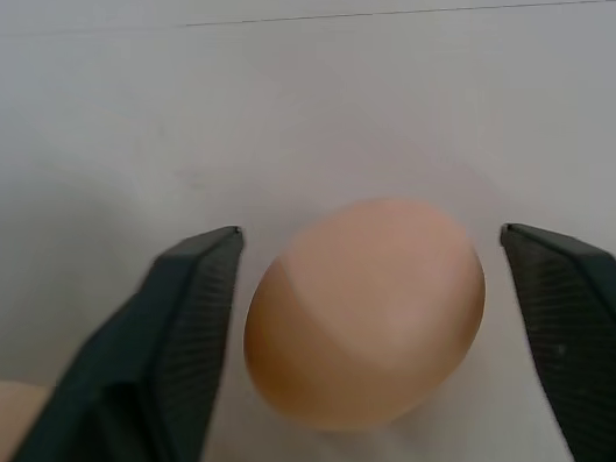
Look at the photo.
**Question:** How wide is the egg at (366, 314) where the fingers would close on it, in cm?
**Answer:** 5.0

